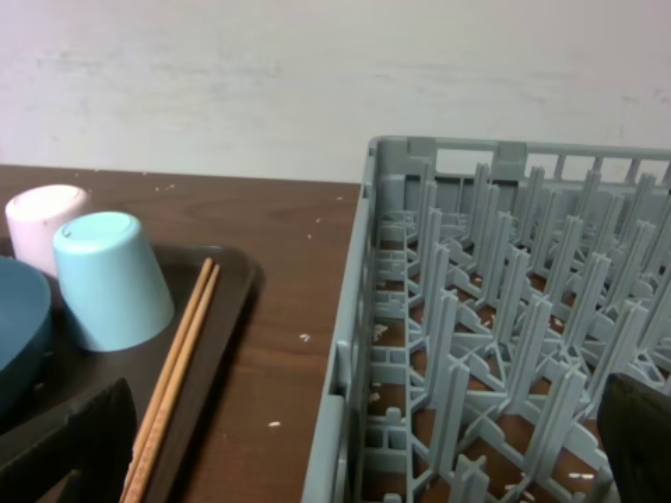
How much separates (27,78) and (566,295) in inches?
26.77

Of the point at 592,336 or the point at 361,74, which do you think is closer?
the point at 592,336

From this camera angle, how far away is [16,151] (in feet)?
2.153

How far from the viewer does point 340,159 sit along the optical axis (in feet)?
1.957

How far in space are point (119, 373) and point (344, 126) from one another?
1.258ft

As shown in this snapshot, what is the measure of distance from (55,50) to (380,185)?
43.7cm

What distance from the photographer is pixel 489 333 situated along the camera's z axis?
0.338 metres

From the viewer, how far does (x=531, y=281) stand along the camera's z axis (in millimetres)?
419

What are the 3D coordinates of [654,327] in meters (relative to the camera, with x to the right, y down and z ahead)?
(0.225, 0.054, 0.301)

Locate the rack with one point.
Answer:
[557, 322]

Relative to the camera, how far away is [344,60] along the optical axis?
53.2 centimetres

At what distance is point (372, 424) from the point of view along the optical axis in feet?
0.882

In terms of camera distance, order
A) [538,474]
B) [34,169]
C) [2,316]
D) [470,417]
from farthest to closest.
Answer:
[34,169] > [2,316] > [470,417] > [538,474]

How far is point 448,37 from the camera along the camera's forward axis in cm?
50.2

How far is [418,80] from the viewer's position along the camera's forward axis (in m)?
0.530

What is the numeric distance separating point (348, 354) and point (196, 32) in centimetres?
48.0

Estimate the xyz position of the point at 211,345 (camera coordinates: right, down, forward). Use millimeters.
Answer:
(-90, 69, 342)

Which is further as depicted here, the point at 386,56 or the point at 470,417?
the point at 386,56
